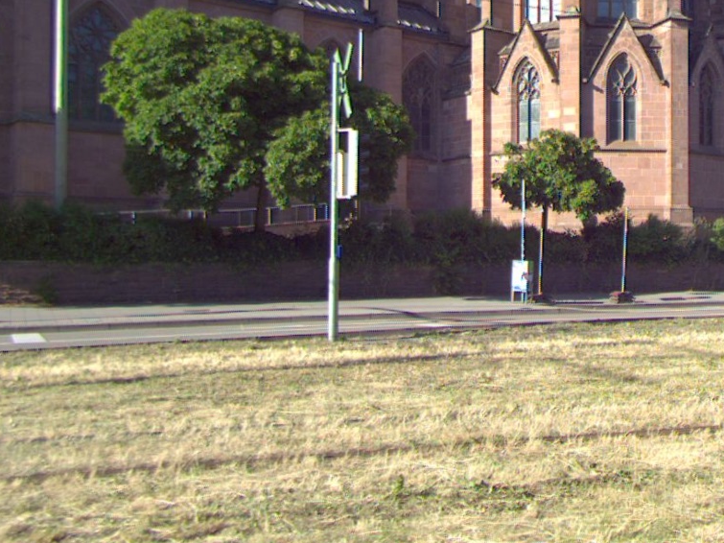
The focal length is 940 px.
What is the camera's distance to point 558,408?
332 inches

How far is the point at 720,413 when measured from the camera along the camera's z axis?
778cm

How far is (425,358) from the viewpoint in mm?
12501

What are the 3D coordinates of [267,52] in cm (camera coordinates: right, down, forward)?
(-263, -615, 2857)

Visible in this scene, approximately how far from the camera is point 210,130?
89.4ft

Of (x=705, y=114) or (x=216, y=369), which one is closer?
(x=216, y=369)

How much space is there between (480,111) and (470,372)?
1368 inches

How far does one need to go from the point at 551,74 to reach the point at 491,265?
13511 millimetres

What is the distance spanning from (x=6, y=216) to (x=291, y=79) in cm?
826

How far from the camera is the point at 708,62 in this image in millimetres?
42464

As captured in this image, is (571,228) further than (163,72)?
Yes

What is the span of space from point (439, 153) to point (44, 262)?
77.7ft

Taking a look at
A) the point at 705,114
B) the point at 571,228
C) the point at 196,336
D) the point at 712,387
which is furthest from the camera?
the point at 705,114

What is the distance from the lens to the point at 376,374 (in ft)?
36.9

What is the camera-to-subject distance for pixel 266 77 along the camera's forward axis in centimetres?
2734

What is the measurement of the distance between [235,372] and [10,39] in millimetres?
29720

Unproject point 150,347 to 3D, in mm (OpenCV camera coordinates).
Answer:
(-2941, 1048, 14636)

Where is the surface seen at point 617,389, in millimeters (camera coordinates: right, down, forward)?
(2512, 1139, 9102)

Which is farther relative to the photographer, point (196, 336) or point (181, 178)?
point (181, 178)

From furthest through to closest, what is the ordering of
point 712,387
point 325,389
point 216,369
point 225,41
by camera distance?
point 225,41
point 216,369
point 325,389
point 712,387

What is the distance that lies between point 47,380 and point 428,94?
37.9 m

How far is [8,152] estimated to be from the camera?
1478 inches

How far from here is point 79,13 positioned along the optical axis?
39.5 metres
